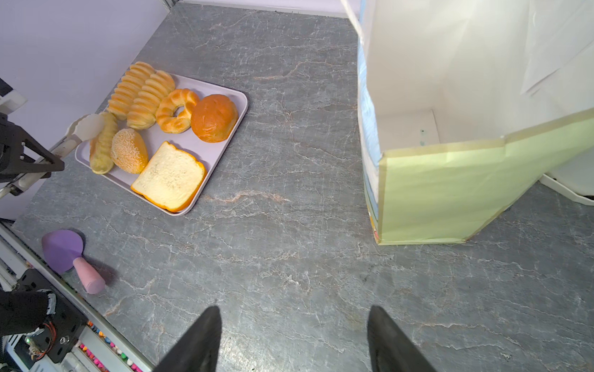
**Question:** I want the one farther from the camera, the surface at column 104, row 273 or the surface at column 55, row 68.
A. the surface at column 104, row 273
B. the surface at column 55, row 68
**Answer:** B

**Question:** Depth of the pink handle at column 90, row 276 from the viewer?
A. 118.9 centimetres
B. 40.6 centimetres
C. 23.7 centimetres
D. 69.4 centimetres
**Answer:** B

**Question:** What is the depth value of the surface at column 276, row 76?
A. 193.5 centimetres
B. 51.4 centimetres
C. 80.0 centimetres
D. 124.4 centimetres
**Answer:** B

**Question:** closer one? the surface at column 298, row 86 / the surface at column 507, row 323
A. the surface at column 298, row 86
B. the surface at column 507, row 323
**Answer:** B

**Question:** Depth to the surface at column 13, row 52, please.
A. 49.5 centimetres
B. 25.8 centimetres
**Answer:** A

